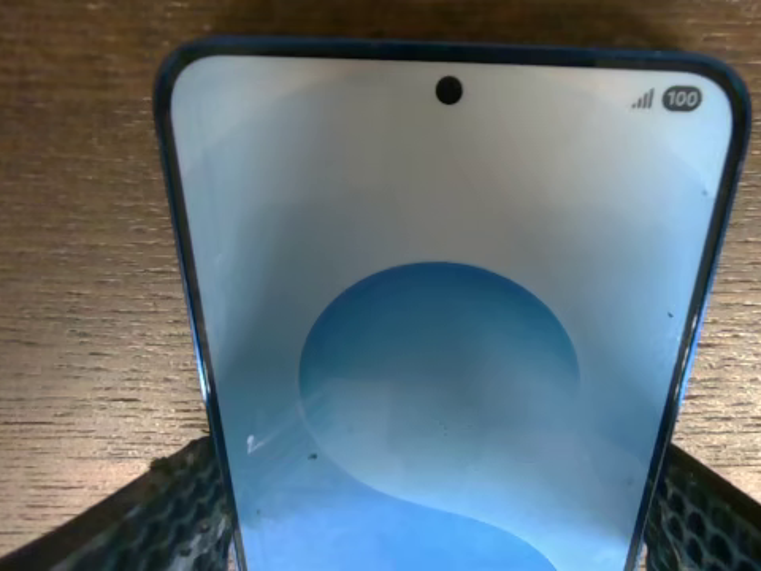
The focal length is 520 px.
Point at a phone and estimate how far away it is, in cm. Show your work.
Position in the image: (452, 203)
Edges: (189, 304), (704, 304)
Apparent span = 704 - 189 = 515 px
True span ~ 7.1 cm
Depth = focal length * true span / apparent span = 520 * 7.1 / 515 = 7.2 cm
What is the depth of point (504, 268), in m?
0.069
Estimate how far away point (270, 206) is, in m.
0.065
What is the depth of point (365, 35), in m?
0.071
